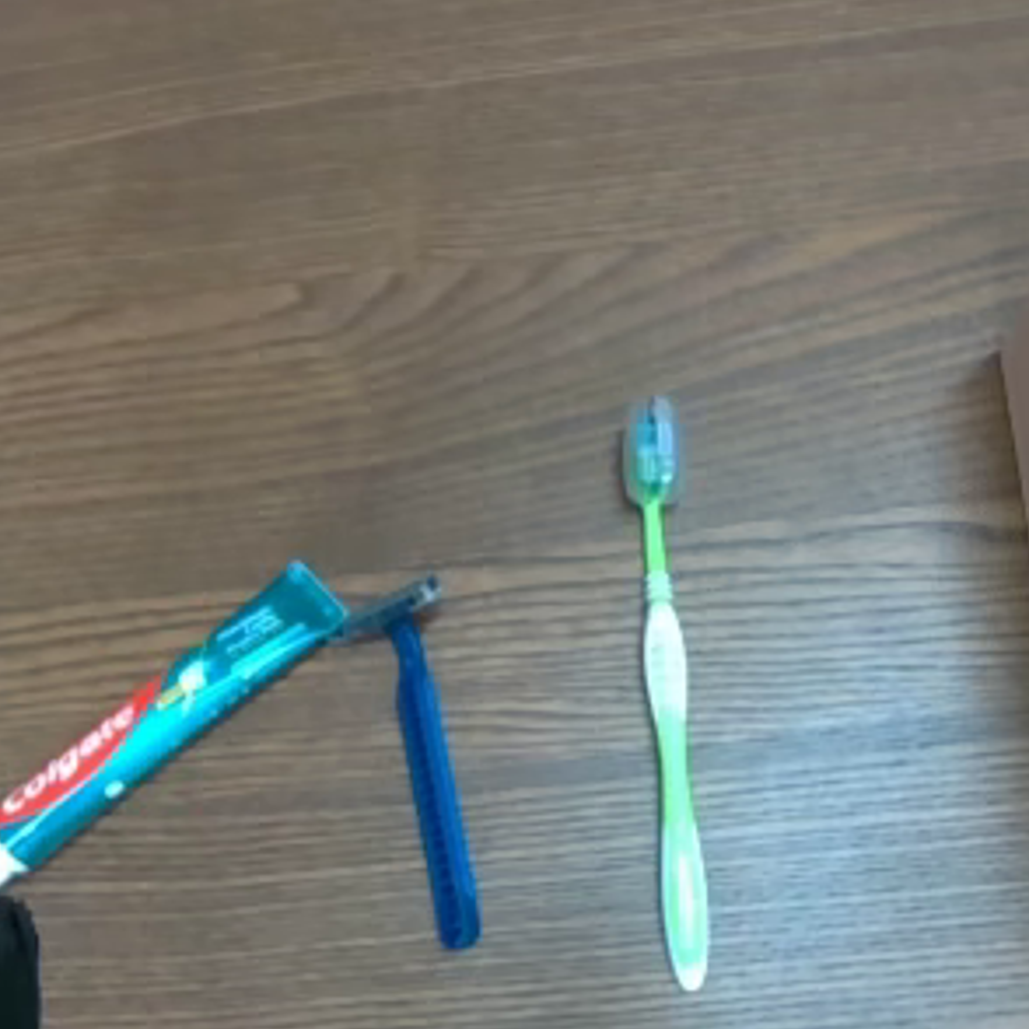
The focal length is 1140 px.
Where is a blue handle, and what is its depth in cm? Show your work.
Position in the image: (421, 691)
Endpoints: (404, 617), (463, 947)
Size in the image = √((463 − 404)² + (947 − 617)²) = 335 px
Physical size ≈ 10.6 cm
Depth = focal length × physical size / size in the image = 1140 × 10.6 / 335 = 36.1 cm
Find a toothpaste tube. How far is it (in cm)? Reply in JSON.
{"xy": [288, 621], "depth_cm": 37.9}
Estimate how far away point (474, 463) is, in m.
0.402
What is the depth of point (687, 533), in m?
0.390
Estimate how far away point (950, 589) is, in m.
0.378
